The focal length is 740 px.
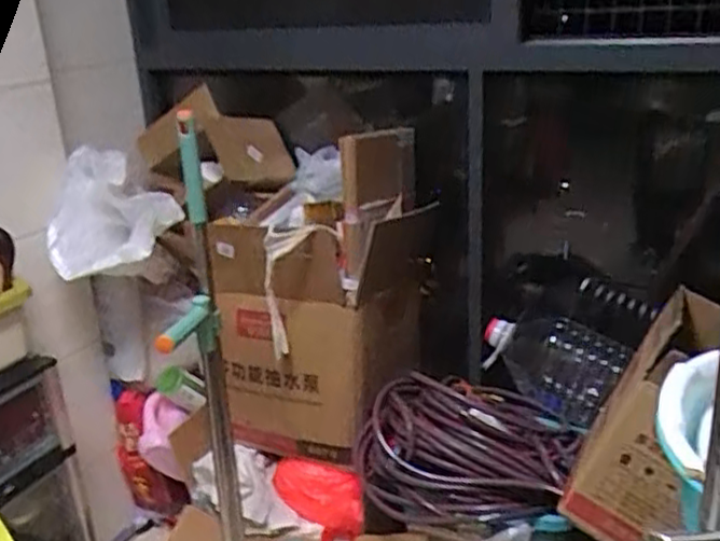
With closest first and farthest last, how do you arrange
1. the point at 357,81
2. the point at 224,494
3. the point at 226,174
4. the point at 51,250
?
the point at 224,494 < the point at 51,250 < the point at 226,174 < the point at 357,81

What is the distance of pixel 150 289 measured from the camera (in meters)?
1.667

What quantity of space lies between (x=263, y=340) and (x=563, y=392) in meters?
0.669

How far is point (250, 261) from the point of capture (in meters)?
1.451

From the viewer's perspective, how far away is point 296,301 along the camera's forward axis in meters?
1.480

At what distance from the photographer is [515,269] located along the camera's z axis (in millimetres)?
1940

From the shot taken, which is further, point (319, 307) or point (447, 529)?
point (319, 307)

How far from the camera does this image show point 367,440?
1.468m

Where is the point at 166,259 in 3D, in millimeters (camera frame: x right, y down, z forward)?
(-425, -25, 1637)

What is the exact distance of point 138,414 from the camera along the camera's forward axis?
171.3 centimetres

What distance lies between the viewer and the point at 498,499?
1.322 m

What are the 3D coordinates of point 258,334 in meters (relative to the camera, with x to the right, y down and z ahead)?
(-0.210, 0.132, 1.532)

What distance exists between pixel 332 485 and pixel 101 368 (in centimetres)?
59.6

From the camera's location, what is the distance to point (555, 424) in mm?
1529

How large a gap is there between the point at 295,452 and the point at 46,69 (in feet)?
3.048

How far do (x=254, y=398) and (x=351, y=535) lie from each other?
34.8 centimetres

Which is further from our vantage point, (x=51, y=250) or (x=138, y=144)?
(x=138, y=144)

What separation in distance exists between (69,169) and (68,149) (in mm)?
41

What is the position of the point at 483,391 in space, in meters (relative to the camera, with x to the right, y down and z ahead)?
(0.267, 0.262, 1.613)

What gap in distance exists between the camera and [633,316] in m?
1.735

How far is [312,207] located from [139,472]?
75.6 cm

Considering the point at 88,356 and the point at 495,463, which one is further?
the point at 88,356

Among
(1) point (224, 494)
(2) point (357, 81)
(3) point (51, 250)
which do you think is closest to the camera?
(1) point (224, 494)
